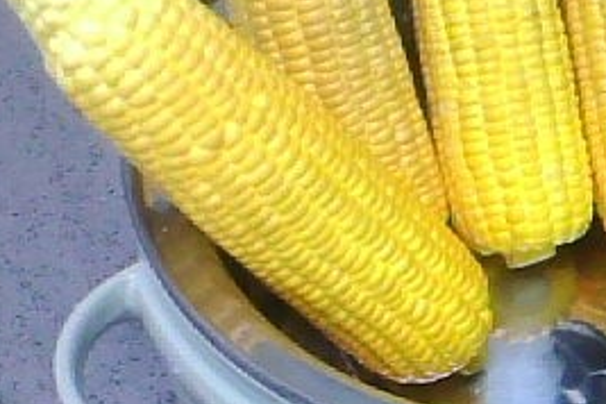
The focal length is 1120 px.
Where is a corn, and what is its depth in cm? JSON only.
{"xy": [221, 132], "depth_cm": 27.9}
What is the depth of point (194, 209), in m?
0.295
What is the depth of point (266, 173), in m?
0.286
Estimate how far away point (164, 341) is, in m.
0.299
